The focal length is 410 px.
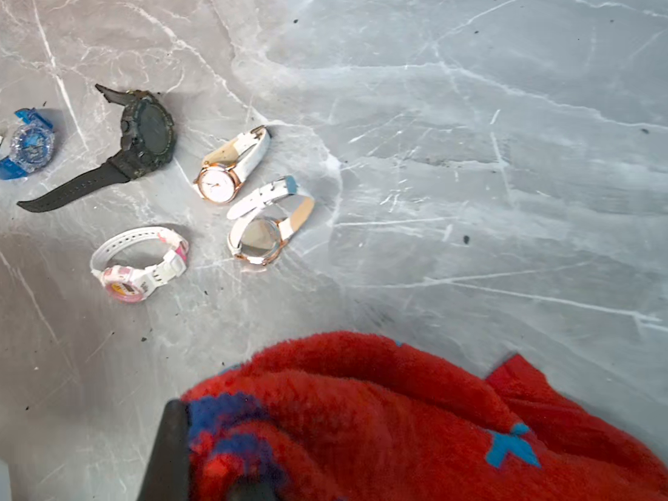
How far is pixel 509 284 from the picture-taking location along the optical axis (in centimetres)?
25.3

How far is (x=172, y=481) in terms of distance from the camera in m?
0.065

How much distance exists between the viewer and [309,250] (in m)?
0.272

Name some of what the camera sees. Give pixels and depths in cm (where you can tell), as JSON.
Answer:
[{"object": "blue watch", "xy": [27, 145], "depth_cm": 30.8}, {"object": "pink-and-white watch", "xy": [138, 265]}, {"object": "red cloth", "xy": [414, 442]}, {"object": "black watch", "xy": [141, 133], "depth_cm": 27.5}]

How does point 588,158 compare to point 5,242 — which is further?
point 5,242

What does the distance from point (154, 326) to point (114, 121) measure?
19.8 centimetres

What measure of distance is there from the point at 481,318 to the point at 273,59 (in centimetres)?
24.3

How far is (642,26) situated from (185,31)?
0.351m

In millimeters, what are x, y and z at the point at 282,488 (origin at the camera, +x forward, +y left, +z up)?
(75, 10, -38)

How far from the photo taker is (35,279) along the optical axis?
0.948ft

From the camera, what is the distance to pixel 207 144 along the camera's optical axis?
0.316m

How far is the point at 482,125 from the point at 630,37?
10.3cm

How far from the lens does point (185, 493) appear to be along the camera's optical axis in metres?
0.064

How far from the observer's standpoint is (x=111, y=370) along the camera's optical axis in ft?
0.842

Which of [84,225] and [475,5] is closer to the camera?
[84,225]

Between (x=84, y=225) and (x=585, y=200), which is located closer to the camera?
(x=585, y=200)

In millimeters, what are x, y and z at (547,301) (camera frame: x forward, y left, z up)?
(249, -104, -22)

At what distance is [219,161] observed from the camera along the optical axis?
29.3cm
